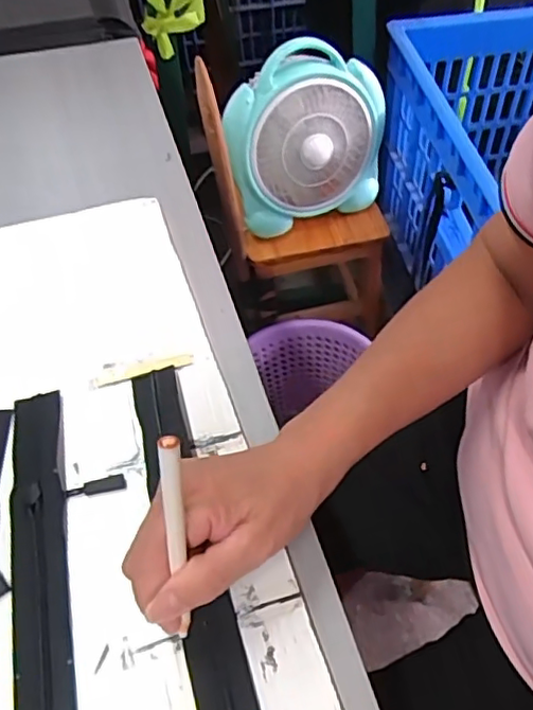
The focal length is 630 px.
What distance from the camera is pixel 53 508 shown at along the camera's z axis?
15.36 inches

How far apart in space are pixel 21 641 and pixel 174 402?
0.545 feet

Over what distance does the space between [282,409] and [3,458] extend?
708 millimetres

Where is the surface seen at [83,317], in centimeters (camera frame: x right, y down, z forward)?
(-16.8, -3.2, 62.3)

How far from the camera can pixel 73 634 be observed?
34.7 cm

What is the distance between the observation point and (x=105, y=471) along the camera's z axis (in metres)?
0.41

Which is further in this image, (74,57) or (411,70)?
(411,70)

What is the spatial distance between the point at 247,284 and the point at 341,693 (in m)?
0.73

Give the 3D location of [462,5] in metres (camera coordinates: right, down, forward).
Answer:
(0.336, -0.587, 1.070)

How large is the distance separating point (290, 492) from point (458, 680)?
263 millimetres

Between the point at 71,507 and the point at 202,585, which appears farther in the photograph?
the point at 71,507

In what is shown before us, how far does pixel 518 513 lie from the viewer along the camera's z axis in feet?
1.21

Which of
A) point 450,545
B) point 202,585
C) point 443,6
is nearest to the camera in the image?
point 202,585

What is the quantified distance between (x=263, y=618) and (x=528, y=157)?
0.29m

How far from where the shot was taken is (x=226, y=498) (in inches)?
12.45

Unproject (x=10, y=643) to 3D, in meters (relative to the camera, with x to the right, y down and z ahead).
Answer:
(-0.135, 0.156, 0.347)

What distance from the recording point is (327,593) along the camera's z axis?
0.36 metres

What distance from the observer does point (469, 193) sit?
86.0 centimetres

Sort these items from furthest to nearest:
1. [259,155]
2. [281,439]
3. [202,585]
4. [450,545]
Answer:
[259,155] → [450,545] → [281,439] → [202,585]

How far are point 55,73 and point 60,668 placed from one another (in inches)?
24.04

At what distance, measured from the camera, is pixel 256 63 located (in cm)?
172.2

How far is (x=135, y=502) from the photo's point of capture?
39.3cm

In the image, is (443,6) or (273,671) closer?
(273,671)
